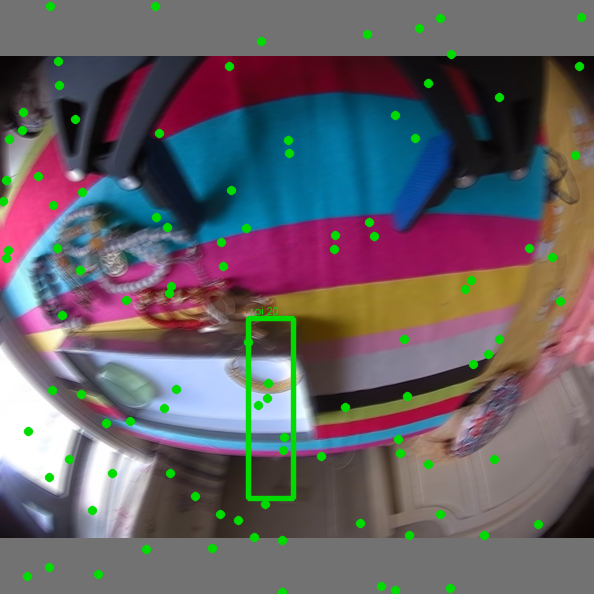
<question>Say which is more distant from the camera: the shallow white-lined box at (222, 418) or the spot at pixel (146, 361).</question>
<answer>It's the shallow white-lined box at (222, 418).</answer>
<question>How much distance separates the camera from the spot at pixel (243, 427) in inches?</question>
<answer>The spot at pixel (243, 427) sits about 9.6 inches away.</answer>
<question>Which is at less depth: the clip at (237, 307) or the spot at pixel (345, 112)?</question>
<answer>Going with the spot at pixel (345, 112).</answer>
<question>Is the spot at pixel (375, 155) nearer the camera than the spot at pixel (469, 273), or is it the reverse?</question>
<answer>The spot at pixel (375, 155) is closest.</answer>
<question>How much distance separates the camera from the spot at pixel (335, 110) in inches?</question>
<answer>The spot at pixel (335, 110) sits about 3.2 inches away.</answer>
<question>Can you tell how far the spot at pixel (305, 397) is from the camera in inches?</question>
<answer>The camera is 6.3 inches from the spot at pixel (305, 397).</answer>
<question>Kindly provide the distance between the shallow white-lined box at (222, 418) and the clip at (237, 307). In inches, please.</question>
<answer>It comes to 7.8 inches.</answer>
